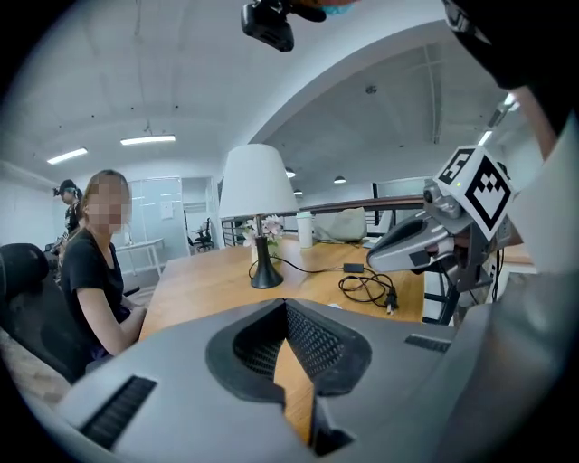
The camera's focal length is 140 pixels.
Given the surface at column 179, row 278 and the surface at column 409, row 184, the farther one from the lens is the surface at column 409, row 184.
Straight-line distance, the surface at column 351, row 126 to the plug at column 391, row 303: 389 cm.
Comparing the surface at column 164, row 236 with the plug at column 391, row 303, the object at greater depth is the surface at column 164, row 236.
